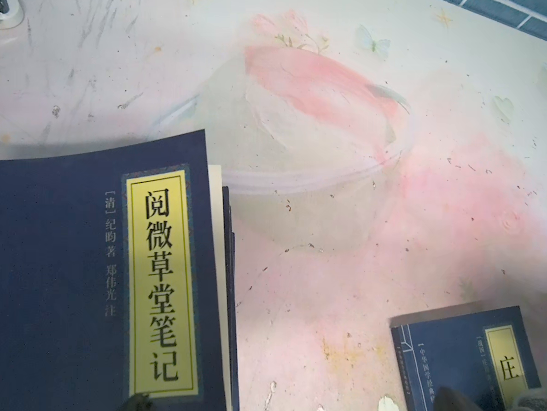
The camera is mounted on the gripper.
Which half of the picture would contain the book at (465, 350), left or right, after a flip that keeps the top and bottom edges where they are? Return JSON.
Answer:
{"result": "left"}
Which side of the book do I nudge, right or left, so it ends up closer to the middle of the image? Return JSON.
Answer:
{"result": "right"}
